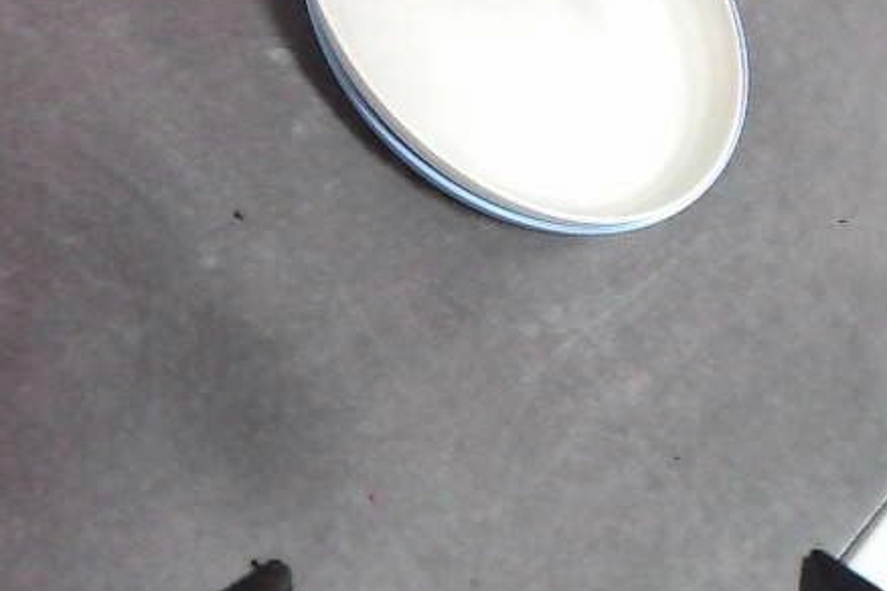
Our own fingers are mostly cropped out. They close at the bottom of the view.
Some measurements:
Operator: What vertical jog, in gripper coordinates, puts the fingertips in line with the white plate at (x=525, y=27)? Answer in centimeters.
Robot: 6.7 centimetres up
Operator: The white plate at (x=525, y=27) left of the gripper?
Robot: yes
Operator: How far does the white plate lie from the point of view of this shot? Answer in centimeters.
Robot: approximately 40.0 centimetres
